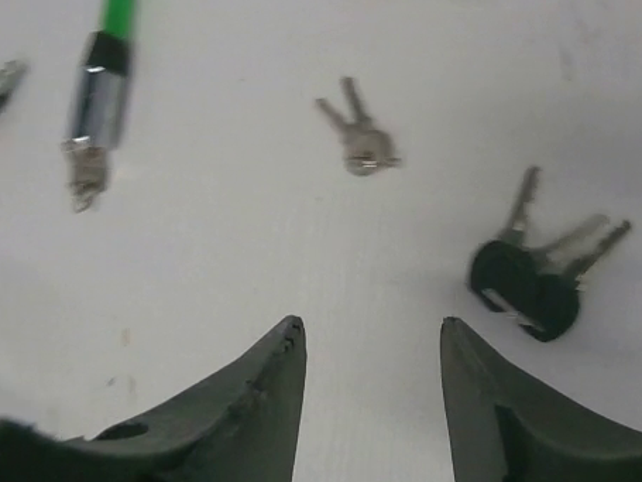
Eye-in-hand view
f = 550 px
Question: The key at column 368, row 146: how far in front of the fingers, along the direction the hand points? A rough figure will do. Answer in a sentence.
Answer: The fingertips would come level with the key at column 368, row 146 after a forward move of 4 in.

